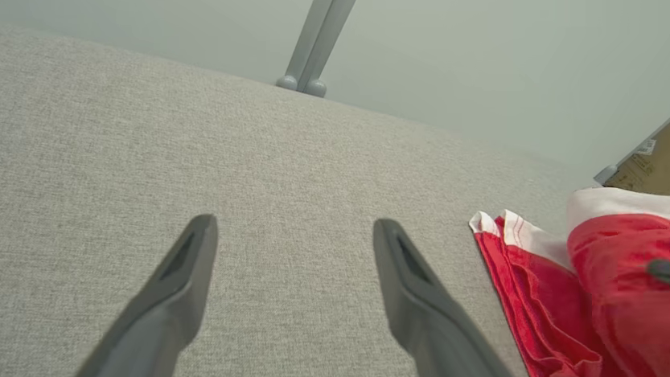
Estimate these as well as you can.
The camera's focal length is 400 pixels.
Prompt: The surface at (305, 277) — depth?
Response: Roughly 222 mm

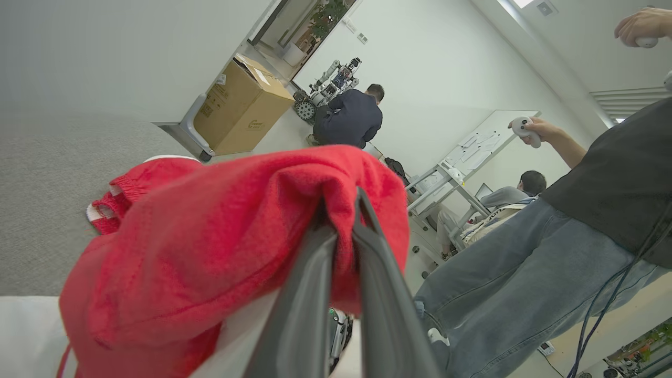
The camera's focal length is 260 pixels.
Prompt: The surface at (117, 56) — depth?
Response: Roughly 624 mm

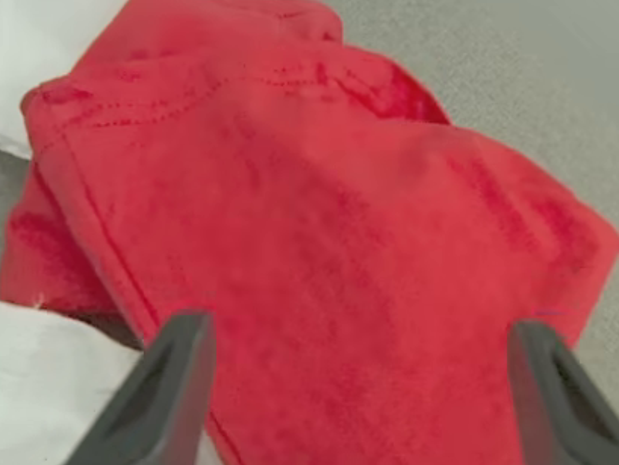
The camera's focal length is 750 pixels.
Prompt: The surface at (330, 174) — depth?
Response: Roughly 158 mm

